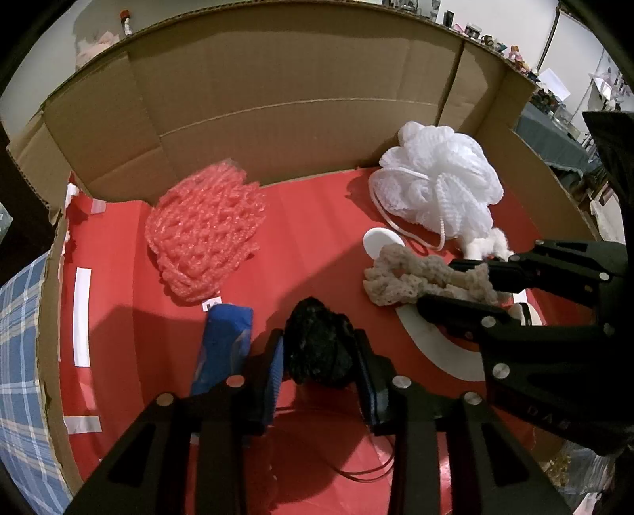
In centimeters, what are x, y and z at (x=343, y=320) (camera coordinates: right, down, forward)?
(1.2, 2.1, 10.8)

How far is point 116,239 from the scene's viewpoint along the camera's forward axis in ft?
0.38

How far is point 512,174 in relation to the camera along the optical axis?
0.528 feet

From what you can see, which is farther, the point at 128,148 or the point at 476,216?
the point at 476,216

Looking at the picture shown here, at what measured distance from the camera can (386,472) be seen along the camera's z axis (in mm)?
97

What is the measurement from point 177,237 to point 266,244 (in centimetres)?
6.1

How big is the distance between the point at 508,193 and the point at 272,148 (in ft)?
0.72

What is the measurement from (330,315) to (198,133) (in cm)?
13.1

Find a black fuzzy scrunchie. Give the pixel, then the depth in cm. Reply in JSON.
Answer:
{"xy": [317, 349], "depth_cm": 9.5}

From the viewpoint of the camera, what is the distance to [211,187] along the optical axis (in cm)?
11.6

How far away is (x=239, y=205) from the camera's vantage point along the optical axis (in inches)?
4.82

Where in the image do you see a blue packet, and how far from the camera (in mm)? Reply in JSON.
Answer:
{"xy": [224, 345], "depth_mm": 108}

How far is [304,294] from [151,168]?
0.13m

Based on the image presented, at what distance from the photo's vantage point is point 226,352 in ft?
0.35

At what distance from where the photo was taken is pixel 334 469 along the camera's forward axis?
0.10m

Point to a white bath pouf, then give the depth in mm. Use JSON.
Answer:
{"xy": [440, 182], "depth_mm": 133}

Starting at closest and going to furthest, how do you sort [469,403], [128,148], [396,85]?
[469,403]
[128,148]
[396,85]

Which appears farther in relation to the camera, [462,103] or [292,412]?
[462,103]

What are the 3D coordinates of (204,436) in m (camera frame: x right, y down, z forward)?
(-0.030, 0.043, 0.049)

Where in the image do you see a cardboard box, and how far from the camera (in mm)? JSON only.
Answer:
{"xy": [277, 99], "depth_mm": 117}

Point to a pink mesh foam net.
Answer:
[206,230]

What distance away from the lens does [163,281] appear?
134 mm
